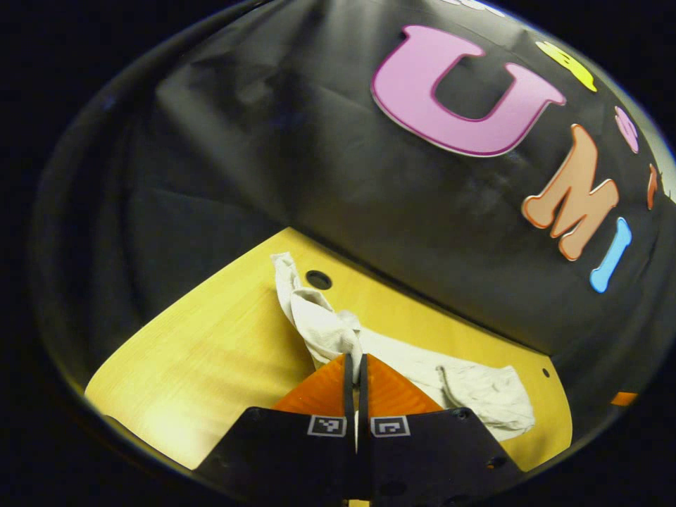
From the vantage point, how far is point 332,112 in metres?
0.317

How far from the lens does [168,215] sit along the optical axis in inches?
15.52

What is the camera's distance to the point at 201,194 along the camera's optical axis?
40.8 cm

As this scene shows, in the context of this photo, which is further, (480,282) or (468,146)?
(480,282)

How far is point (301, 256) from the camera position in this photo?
466mm

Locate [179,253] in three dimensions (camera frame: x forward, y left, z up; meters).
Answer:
(0.444, 0.380, 0.002)

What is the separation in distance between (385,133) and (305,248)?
1.035 feet

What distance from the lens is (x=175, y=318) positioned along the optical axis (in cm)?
22.0

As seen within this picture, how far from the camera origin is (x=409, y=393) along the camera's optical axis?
0.086 meters

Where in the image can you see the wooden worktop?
(204, 352)

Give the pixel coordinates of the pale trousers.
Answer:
[472, 387]

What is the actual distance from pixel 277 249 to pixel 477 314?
508 mm

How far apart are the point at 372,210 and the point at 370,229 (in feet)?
0.150

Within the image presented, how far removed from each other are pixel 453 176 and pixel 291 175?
0.984 feet

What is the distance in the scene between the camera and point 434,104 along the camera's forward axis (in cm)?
26.3

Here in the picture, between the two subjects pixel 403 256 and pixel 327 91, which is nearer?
pixel 327 91

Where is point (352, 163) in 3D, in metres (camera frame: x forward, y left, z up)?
(0.366, -0.022, 0.180)

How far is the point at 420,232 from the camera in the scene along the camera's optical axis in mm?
406

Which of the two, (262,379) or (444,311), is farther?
(444,311)
